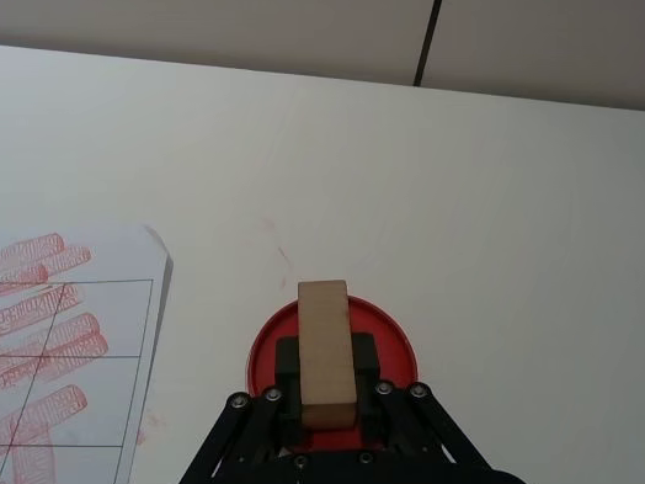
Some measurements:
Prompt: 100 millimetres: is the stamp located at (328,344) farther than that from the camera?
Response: Yes.

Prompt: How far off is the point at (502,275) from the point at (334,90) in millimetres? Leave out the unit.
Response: 157

